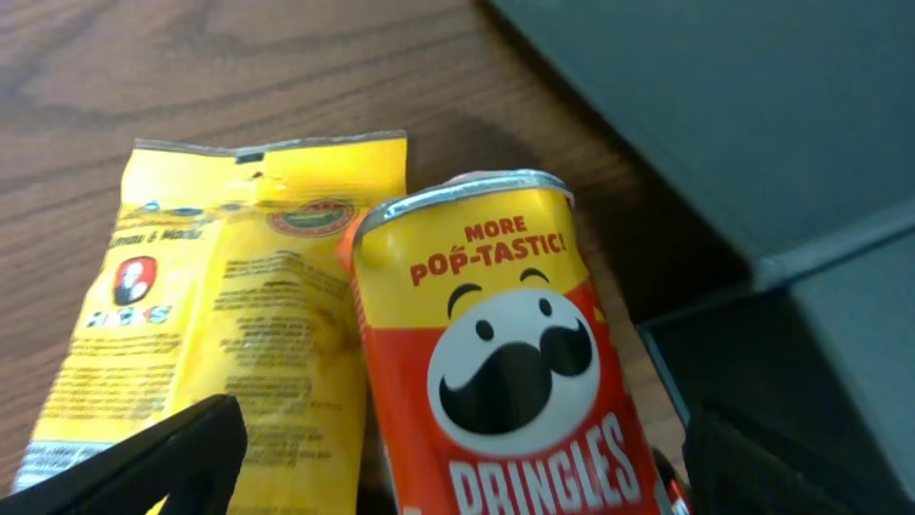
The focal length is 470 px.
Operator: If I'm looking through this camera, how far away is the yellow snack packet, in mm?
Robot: 146 mm
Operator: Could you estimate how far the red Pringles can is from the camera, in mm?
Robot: 98 mm
